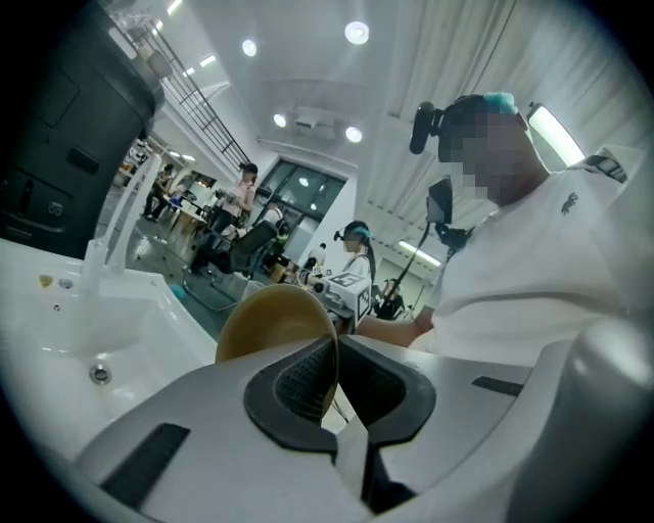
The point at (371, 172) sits 2.0m from the camera.
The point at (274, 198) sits 5.2m from the camera.
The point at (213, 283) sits 1.6m from the camera.
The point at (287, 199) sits 5.1m from the camera.
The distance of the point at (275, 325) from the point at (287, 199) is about 5.6m.
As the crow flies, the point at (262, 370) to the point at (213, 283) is 2.1m.
